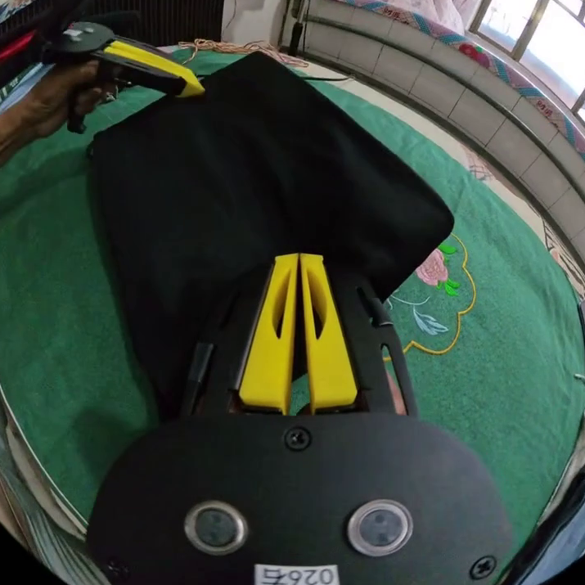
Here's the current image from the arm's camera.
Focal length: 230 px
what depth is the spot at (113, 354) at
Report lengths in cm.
Approximately 15.2 centimeters.
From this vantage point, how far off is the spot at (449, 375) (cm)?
Approximately 19.0 centimeters.
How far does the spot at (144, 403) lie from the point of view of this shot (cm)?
Approximately 14.7 centimeters.
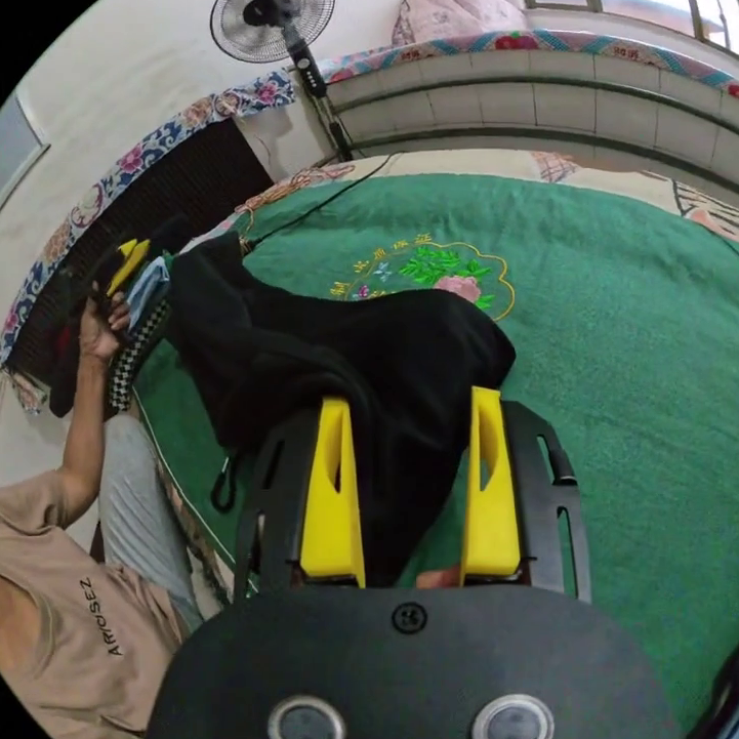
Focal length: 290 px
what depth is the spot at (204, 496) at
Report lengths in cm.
Approximately 36.2 centimeters.
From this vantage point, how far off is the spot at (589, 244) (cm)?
Approximately 32.1 centimeters.
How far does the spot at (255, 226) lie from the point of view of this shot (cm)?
Approximately 85.6 centimeters.
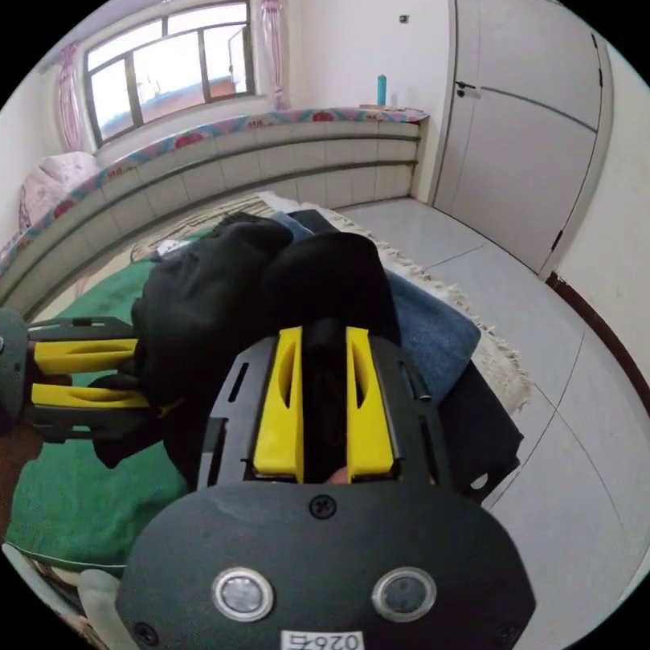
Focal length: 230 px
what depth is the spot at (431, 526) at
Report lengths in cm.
Approximately 3.6 centimeters.
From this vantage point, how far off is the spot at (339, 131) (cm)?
Approximately 127.1 centimeters.
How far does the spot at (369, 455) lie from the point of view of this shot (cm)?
Approximately 6.1 centimeters.
